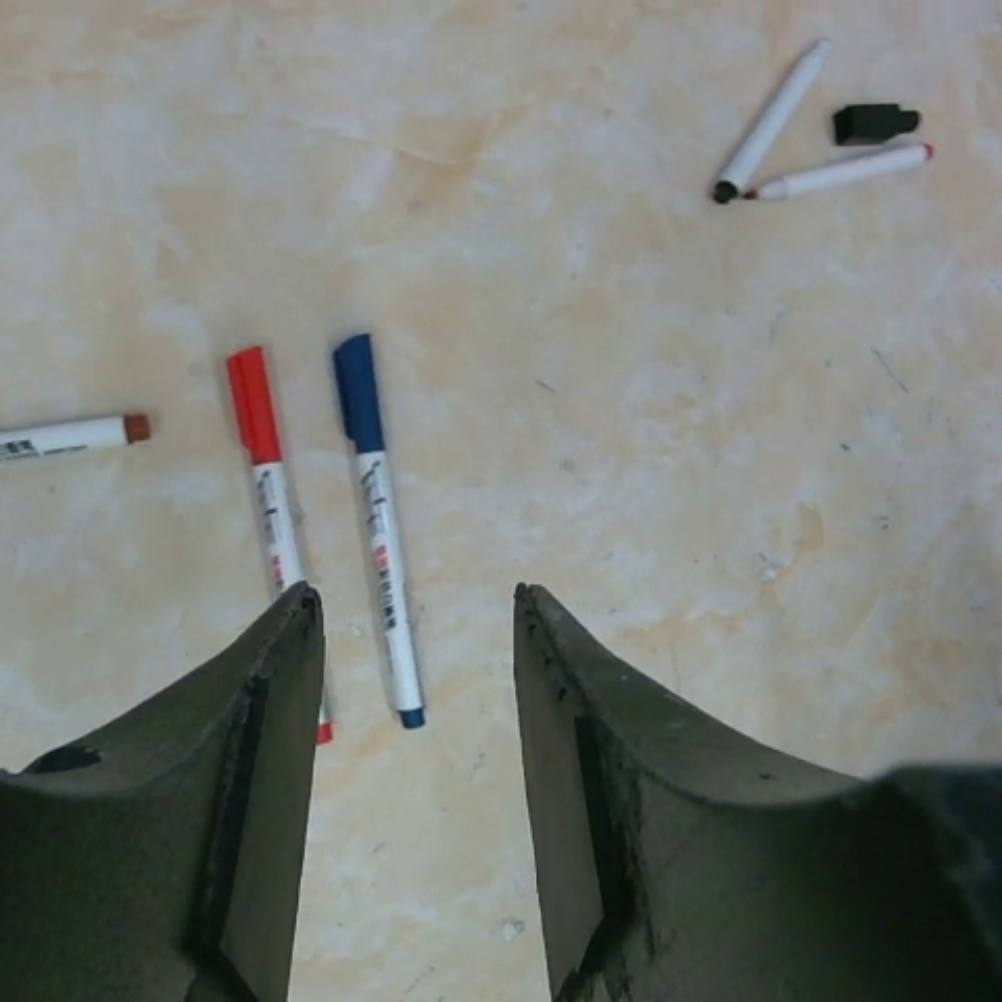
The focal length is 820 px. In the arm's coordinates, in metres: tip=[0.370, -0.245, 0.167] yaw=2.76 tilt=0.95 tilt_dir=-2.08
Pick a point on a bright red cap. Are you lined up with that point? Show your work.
Bright red cap: at (259, 433)
Going straight down, the gripper lands at: (354, 584)
Offset right in the picture ≈ -0.033 m
Offset up in the picture ≈ 0.053 m
Picture right, in the arm's axes = (cos(yaw), sin(yaw)) = (cos(2.76), sin(2.76)) = (-0.928, 0.372)
Picture up, in the arm's axes = (-sin(yaw), cos(yaw)) = (-0.372, -0.928)
Move = offset right · picture right + offset up · picture up = -0.033 · (-0.928, 0.372) + 0.053 · (-0.372, -0.928) = (0.011, -0.061) m
New position = tip + move = (0.370, -0.245) + (0.011, -0.061) = (0.381, -0.306) m
Distance to move = √(0.011² + (-0.061)²) = 0.062 m
Lined up (within 0.02 m)? 0.062 ≥ 0.02, so no
